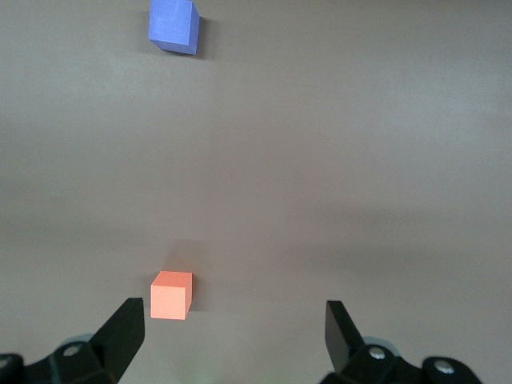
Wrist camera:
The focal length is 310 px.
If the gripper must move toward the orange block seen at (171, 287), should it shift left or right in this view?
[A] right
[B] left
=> [B] left
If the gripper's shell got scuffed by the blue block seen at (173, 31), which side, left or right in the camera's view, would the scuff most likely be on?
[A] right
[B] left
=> [B] left
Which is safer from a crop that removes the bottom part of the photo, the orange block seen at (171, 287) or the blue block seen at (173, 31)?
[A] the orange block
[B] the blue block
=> [B] the blue block
